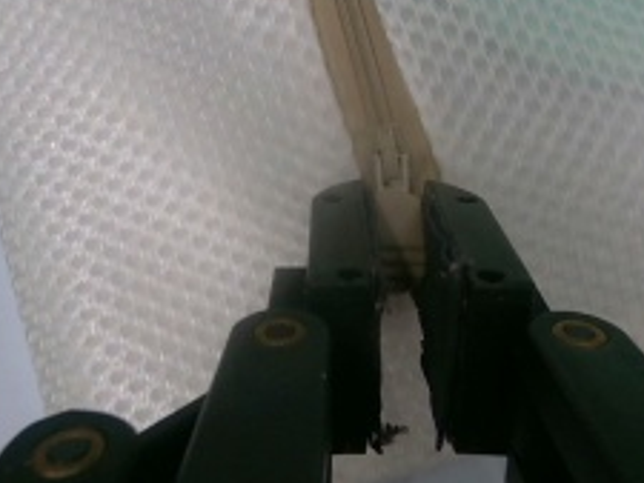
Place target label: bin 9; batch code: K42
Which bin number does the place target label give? Bin 9
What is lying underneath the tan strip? White bubble wrap
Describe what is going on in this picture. A dark gripper with two jaws is closed around the end of a tan strip that looks like a zipper, with a pale slider near the jaws. The strip stretches away from the camera over a sheet of bubble wrap. The view is slightly blurry and looks down along the gripper.
Tell me if pixel <556, 361> is beyond 3.7 centimetres from the camera. Yes.
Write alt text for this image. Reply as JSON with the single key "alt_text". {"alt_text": "Dark two-jaw gripper holding the end of a tan zipper-like strip over bubble wrap"}
